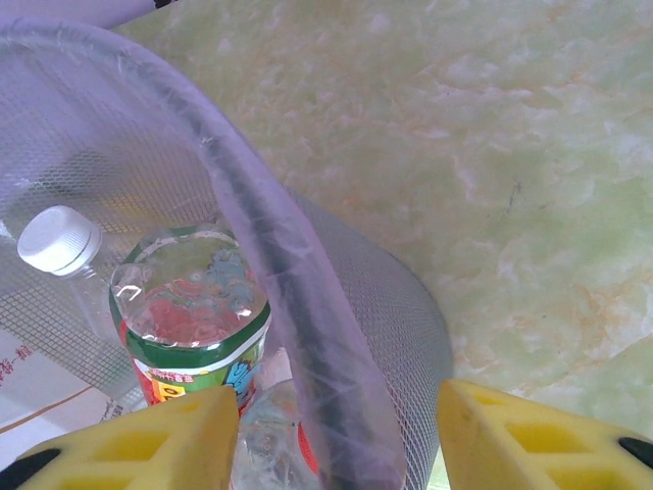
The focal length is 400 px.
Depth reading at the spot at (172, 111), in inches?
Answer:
3.1
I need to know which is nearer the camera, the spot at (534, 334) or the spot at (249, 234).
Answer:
spot at (249, 234)
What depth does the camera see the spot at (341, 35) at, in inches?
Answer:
15.4
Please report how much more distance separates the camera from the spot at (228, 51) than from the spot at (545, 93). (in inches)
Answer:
5.5
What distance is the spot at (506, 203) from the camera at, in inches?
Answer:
12.2
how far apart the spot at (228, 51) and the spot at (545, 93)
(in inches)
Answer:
13.1
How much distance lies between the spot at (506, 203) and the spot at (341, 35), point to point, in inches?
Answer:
9.1
